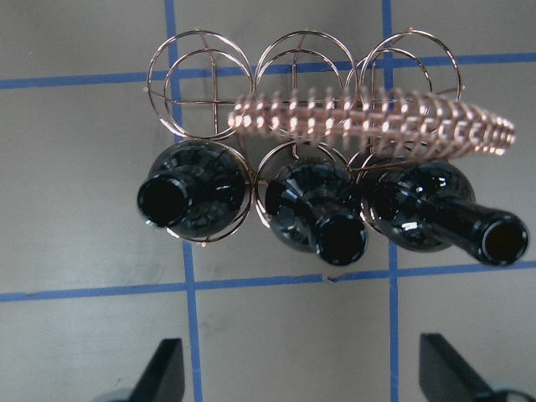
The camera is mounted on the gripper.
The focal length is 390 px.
Prompt: How far are you from the bottle at pixel (193, 193)? Measure from the fingertips.
A: 9 centimetres B: 13 centimetres
Response: A

